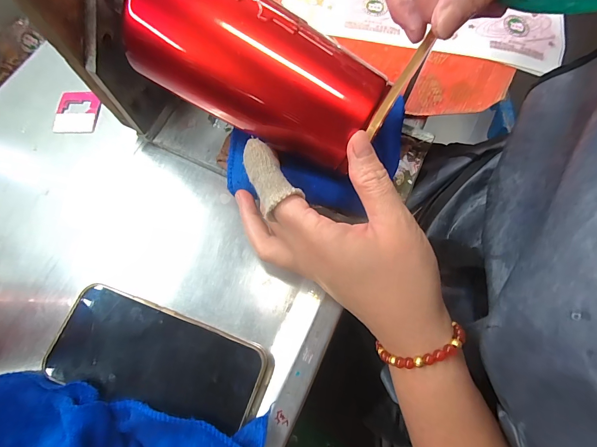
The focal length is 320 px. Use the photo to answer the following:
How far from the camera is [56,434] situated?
0.216 metres

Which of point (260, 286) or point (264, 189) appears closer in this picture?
point (264, 189)

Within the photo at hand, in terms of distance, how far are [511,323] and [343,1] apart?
0.361m

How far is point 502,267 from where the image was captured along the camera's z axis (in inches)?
9.28

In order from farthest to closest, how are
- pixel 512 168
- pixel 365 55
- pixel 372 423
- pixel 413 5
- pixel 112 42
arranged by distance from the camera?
pixel 365 55, pixel 372 423, pixel 512 168, pixel 112 42, pixel 413 5

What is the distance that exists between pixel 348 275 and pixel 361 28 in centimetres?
29.5

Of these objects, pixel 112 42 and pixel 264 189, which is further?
pixel 112 42

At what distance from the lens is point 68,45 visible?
0.687 ft

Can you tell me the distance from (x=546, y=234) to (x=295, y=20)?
7.81 inches

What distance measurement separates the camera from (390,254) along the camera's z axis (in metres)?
0.179

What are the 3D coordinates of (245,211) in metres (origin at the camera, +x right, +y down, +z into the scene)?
(-0.040, -0.009, 0.238)

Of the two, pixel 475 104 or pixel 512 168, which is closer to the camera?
pixel 512 168

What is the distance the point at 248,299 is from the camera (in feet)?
0.877

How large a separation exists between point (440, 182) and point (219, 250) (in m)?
0.242

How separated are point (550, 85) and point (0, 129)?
1.642 feet

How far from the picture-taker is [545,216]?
0.618 ft

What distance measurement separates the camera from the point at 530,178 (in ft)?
0.822

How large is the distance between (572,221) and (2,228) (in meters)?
0.426

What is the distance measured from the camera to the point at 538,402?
16.0cm

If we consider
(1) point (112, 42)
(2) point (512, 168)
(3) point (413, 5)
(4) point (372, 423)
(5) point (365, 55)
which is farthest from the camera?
(5) point (365, 55)

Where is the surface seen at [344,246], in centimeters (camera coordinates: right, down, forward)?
(2.6, 1.3, 18.2)

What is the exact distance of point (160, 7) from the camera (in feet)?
0.634

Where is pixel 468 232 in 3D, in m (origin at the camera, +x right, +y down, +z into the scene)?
(0.157, 0.008, 0.295)
